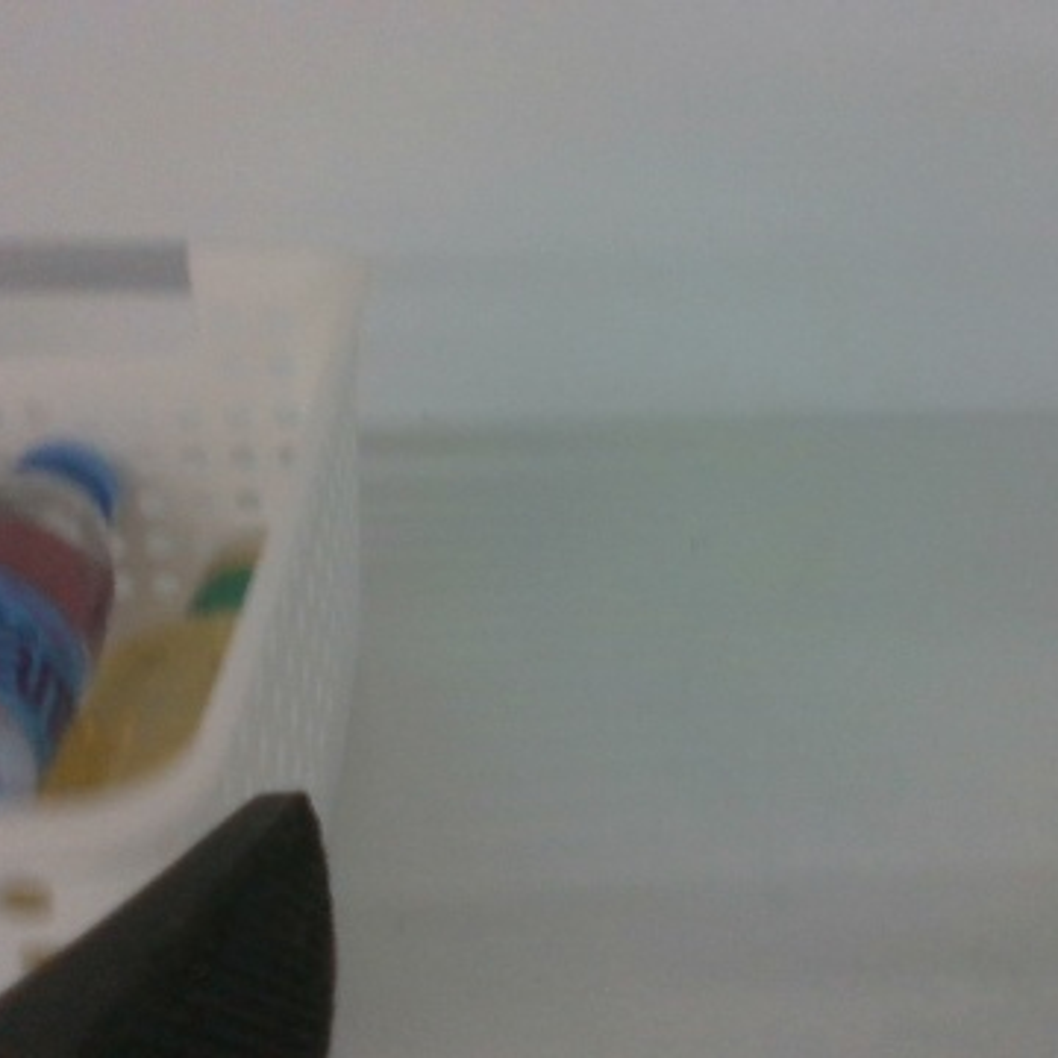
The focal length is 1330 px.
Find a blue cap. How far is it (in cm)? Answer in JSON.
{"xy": [72, 459], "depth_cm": 41.9}
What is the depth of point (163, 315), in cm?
41.3
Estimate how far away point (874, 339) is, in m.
0.65
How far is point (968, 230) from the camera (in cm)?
62.9
